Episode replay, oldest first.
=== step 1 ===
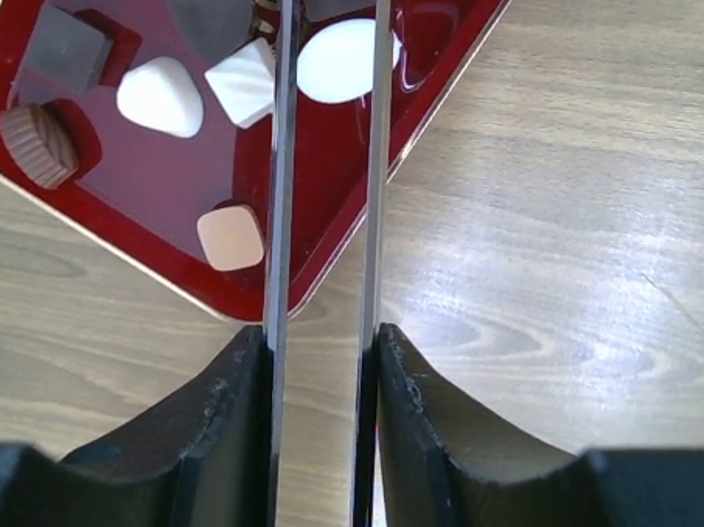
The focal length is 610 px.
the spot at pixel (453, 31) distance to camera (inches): 9.1
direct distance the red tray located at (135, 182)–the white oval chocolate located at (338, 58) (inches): 4.3
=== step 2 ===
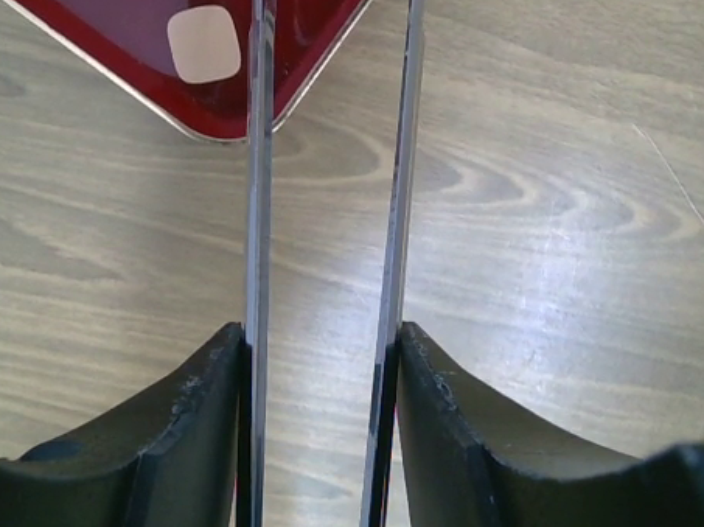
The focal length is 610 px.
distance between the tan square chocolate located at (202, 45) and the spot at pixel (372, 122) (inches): 2.9
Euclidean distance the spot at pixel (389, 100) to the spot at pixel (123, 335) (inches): 6.4
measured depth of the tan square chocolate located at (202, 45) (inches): 9.2
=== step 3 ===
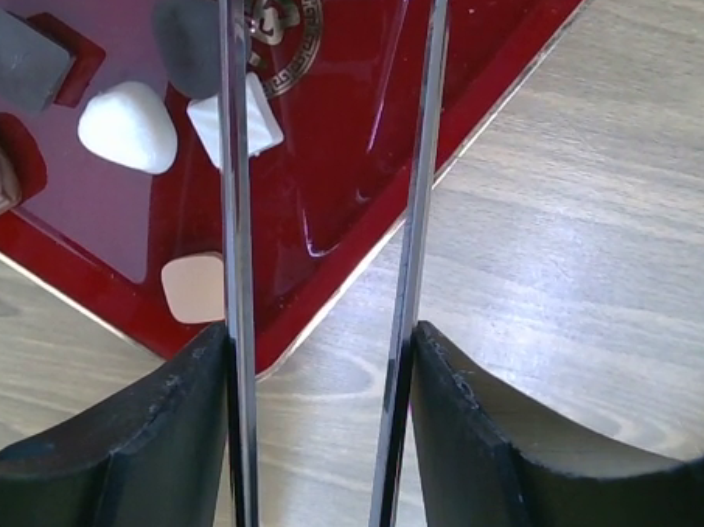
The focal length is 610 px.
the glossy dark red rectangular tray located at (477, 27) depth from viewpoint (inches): 8.3
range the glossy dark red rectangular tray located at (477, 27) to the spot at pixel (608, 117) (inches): 2.4
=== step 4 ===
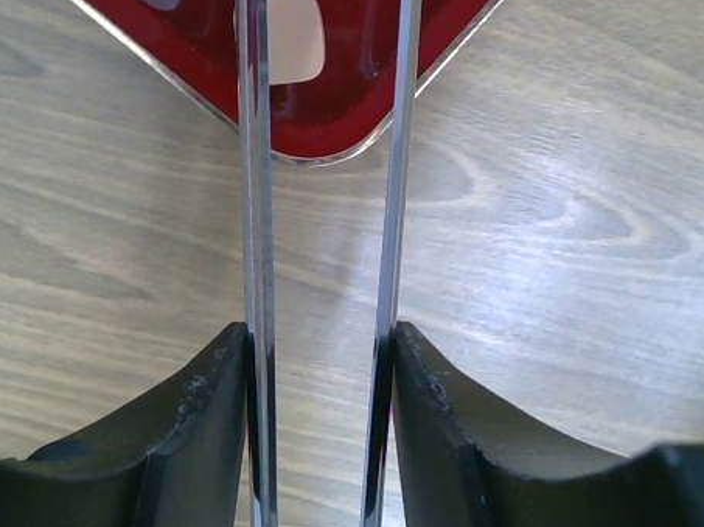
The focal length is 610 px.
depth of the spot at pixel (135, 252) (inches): 9.0
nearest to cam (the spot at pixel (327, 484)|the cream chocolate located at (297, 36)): cream chocolate located at (297, 36)
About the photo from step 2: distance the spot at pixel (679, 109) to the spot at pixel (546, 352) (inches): 4.7
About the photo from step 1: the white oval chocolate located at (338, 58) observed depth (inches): 8.8
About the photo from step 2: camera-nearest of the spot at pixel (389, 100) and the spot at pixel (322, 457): spot at pixel (389, 100)
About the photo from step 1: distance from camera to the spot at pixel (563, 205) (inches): 10.0
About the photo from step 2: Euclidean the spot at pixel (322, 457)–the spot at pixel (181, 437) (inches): 9.2
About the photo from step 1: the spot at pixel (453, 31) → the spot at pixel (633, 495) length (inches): 8.8
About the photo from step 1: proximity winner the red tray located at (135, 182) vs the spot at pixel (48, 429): red tray located at (135, 182)
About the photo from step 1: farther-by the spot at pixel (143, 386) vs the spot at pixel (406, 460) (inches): 8.4
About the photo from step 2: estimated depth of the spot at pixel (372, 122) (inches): 10.1
